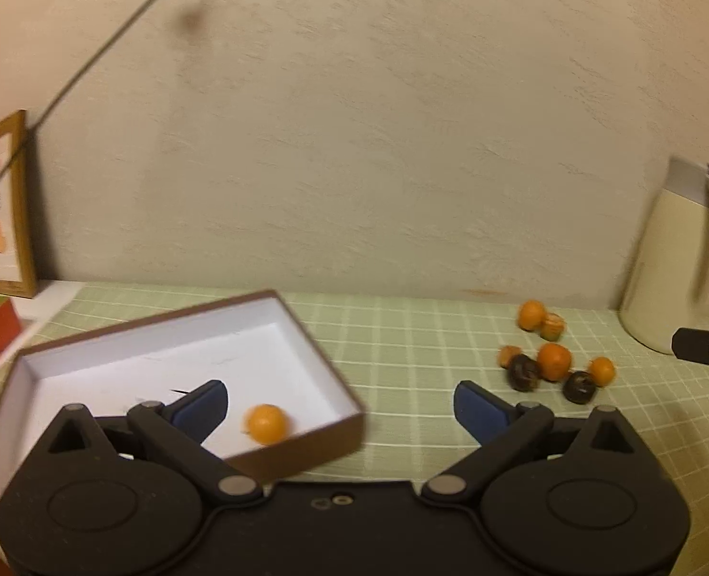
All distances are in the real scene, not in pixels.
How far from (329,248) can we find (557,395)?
0.34 m

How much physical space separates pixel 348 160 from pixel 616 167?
15.15 inches

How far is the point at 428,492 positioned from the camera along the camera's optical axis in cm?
5.8

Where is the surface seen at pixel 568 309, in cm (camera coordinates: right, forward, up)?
(31.7, 45.8, -3.0)

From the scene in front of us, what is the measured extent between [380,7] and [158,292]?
0.49m

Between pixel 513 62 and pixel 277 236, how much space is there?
39.2 centimetres

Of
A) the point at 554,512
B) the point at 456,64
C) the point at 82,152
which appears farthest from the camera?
the point at 82,152

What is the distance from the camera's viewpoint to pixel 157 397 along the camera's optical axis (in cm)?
28.6

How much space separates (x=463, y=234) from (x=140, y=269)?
1.636 ft

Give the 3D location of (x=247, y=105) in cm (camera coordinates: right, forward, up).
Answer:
(-13.4, 39.6, 23.4)

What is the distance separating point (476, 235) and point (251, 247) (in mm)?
309

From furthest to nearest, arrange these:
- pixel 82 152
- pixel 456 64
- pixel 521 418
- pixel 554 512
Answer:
1. pixel 82 152
2. pixel 456 64
3. pixel 521 418
4. pixel 554 512

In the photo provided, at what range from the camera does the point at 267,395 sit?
0.30 m

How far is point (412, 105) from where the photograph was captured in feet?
1.27

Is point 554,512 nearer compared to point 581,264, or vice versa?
point 554,512

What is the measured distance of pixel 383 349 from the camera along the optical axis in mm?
376

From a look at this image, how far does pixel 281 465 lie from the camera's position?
218 millimetres

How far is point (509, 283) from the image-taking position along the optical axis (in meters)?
0.48

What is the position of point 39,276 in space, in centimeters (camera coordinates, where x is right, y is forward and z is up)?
(-65.3, 52.2, 3.2)

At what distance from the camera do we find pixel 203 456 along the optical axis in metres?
0.07

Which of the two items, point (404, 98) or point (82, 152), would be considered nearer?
point (404, 98)

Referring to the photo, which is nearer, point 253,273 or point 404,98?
point 404,98

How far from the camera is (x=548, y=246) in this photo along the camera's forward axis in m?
0.45
